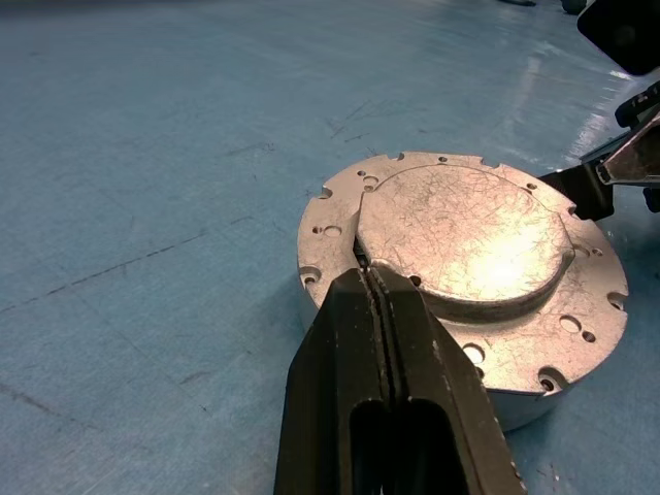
| the spot at pixel (579, 235) observed depth | 129 millimeters. |
| nearer the camera, the spot at pixel (42, 144) or the spot at pixel (38, 405) | The spot at pixel (38, 405). |
| viewer distance to the spot at pixel (355, 135) | 257 millimeters. |
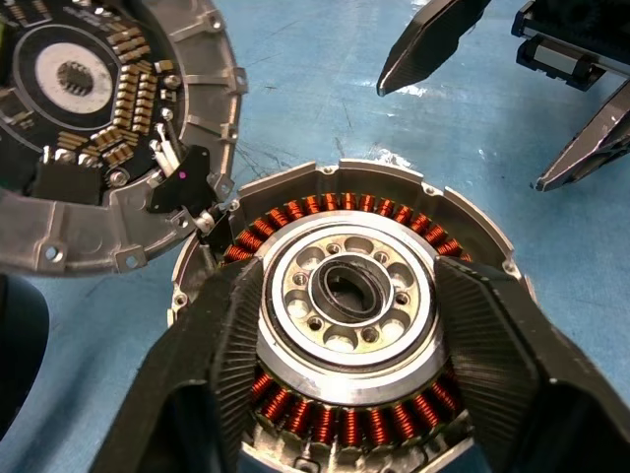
| the spot at pixel (187, 194) observed depth | 108 millimeters. |
| nearer the camera, the spot at pixel (156, 351) or the spot at pixel (124, 42) | The spot at pixel (156, 351). |
| viewer distance to the spot at pixel (107, 66) | 98 millimeters. |
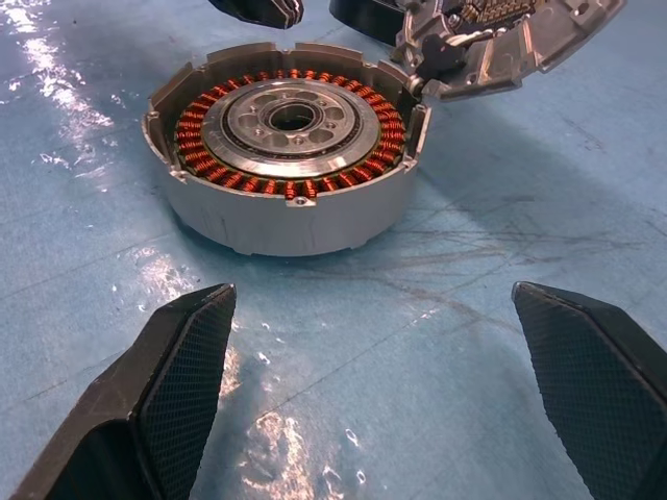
| the spot at pixel (626, 477) observed depth | 64 millimeters. |
| nearer the camera, the spot at pixel (633, 483) or the spot at pixel (635, 127) | The spot at pixel (633, 483). |
| viewer distance to the spot at pixel (503, 276) | 135 millimeters. |
